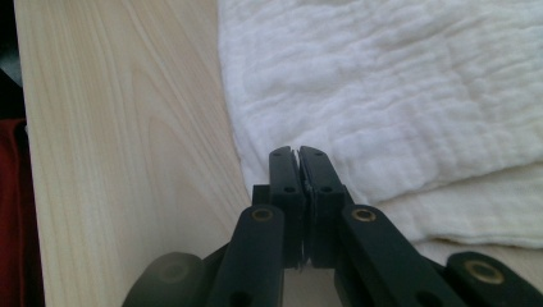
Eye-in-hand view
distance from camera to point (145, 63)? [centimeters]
16.3 cm
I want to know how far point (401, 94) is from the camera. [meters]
0.100 m
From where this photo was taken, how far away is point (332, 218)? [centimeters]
7.3 cm
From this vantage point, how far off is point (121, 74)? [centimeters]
16.3 cm
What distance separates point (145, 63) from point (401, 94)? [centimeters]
14.0 cm
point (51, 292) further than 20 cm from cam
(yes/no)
No
